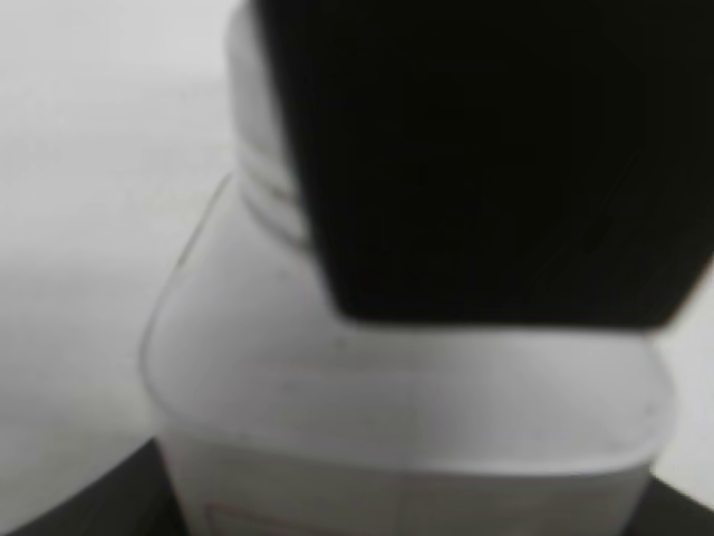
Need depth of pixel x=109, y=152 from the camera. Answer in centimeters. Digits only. 27.5
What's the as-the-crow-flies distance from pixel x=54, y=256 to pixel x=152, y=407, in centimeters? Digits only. 8.6
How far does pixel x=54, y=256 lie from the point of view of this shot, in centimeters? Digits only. 21.3
